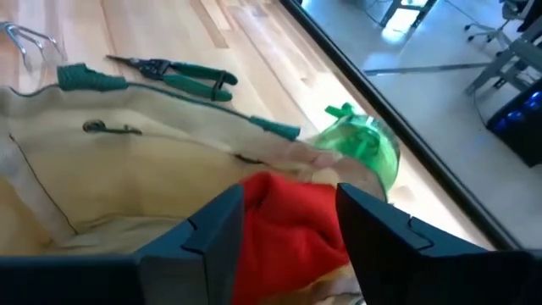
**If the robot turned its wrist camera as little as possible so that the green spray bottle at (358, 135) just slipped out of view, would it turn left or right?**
left

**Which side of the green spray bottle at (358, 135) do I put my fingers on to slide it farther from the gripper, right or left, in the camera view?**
left

